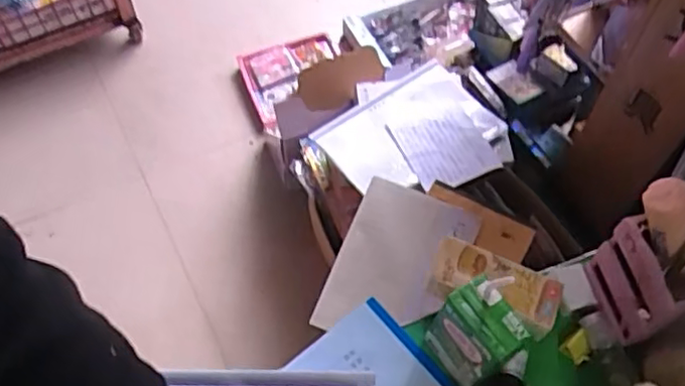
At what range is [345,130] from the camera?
123.0 cm

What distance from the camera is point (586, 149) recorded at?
1140 mm

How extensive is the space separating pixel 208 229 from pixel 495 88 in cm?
73.6

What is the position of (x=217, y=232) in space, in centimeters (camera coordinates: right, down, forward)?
(-29.5, 9.2, 155.6)

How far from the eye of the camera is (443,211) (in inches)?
39.82

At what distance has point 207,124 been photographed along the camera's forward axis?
5.365 ft

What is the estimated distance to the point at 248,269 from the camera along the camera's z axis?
4.909ft

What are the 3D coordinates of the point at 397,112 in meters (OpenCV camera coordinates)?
(0.102, -0.149, 1.228)

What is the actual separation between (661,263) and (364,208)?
1.817 ft

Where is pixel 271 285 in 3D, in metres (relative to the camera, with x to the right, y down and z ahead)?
(-0.157, 0.205, 1.458)

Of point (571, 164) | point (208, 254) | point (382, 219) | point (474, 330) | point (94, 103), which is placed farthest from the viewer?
point (94, 103)

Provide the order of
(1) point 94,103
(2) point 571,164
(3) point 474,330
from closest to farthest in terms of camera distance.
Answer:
(3) point 474,330 < (2) point 571,164 < (1) point 94,103

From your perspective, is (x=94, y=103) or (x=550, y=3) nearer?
(x=550, y=3)

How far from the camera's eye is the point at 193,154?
5.316 ft

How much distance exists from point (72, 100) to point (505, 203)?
1.198 meters

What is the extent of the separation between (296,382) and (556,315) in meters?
0.242

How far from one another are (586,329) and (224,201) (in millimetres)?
1111

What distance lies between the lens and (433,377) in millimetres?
589

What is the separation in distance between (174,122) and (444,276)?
121.0 centimetres

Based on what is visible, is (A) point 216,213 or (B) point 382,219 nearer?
(B) point 382,219

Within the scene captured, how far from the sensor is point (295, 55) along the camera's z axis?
1.711 m

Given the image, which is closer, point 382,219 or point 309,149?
point 382,219

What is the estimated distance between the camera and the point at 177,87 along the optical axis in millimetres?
1721
